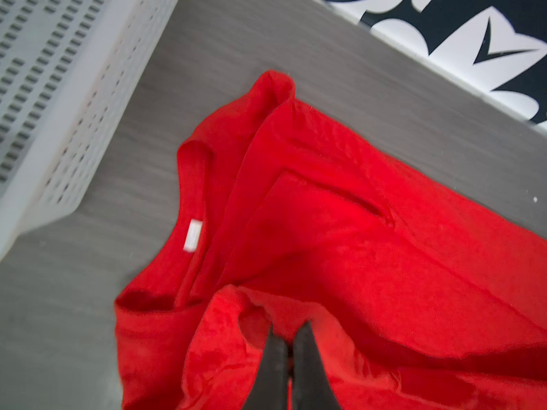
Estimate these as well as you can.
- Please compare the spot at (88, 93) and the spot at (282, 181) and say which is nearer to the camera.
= spot at (88, 93)
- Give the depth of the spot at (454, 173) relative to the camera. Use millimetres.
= 308
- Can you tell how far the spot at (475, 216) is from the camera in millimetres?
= 300
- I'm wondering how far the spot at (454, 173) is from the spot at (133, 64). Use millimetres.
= 401
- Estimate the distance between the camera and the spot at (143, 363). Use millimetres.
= 213
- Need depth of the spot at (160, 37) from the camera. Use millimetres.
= 251
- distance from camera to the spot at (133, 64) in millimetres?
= 209
